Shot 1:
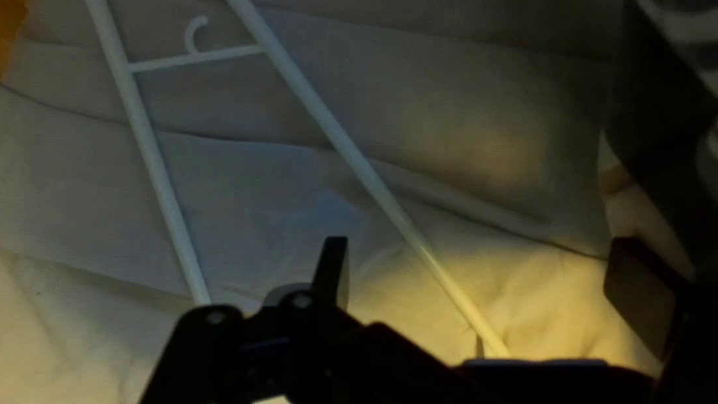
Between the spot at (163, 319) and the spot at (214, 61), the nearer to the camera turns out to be the spot at (214, 61).
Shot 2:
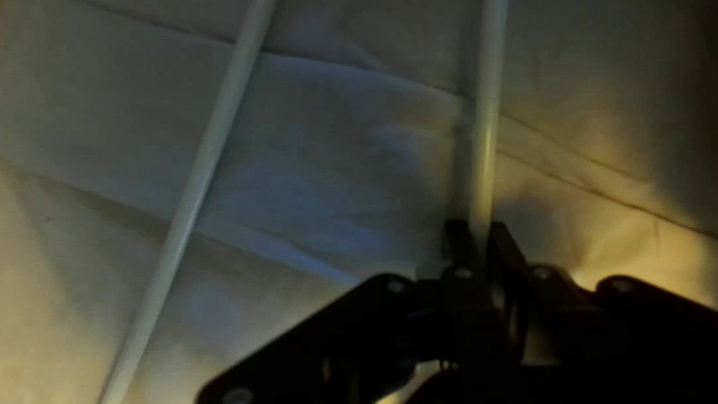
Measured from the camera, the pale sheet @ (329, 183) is one hundred seventy-three millimetres away.
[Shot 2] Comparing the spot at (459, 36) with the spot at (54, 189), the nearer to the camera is the spot at (459, 36).
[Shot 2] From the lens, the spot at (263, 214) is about one hundred eighty millimetres away.
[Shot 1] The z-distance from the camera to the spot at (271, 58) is one hundred eighty millimetres.
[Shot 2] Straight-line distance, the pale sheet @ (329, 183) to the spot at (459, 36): sixty-six millimetres.
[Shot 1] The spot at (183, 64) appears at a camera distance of one hundred eighty-three millimetres.
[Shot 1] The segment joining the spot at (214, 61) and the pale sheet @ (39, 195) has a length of ninety-three millimetres.
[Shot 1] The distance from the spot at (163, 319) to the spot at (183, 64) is one hundred ten millimetres.
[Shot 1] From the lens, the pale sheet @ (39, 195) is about two hundred three millimetres away.
